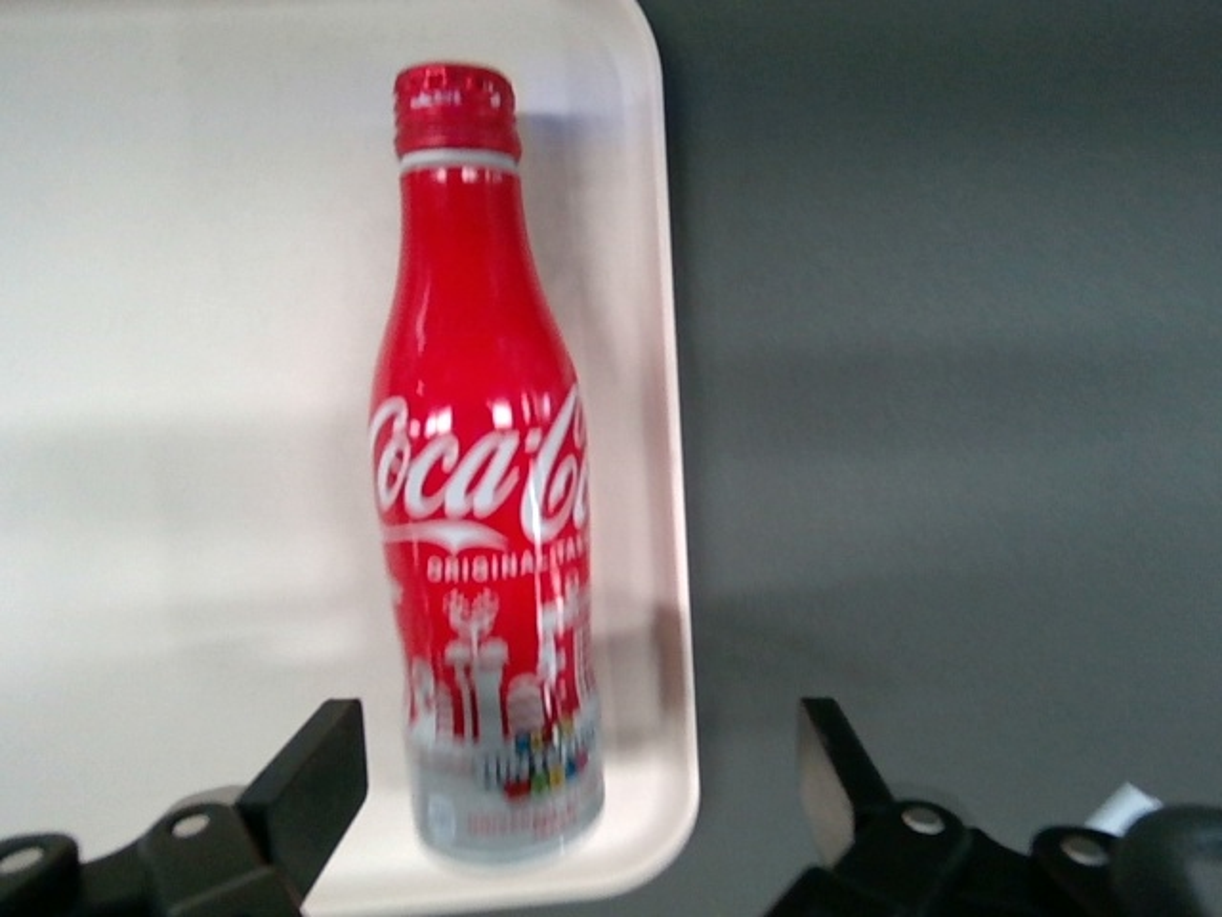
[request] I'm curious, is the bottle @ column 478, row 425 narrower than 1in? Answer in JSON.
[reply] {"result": false}
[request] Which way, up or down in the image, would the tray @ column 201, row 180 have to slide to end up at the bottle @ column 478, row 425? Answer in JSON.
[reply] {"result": "down"}
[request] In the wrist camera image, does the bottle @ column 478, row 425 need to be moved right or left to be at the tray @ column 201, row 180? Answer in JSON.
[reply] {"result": "left"}
